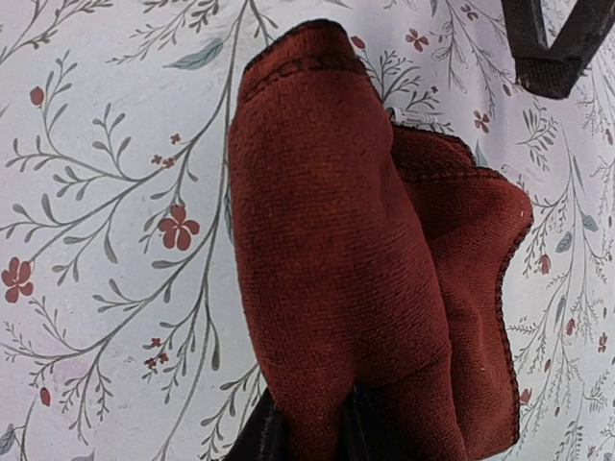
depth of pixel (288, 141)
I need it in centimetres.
7.1 cm.

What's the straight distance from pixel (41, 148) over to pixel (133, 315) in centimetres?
7.8 cm.

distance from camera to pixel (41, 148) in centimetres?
9.9 cm.

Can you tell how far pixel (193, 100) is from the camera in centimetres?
11.6 cm.

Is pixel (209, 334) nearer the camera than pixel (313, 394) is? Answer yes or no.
No.

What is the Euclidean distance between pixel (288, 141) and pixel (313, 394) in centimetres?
6.0 cm.

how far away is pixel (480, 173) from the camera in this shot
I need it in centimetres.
11.7 cm.

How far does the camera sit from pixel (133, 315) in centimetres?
10.4 cm.

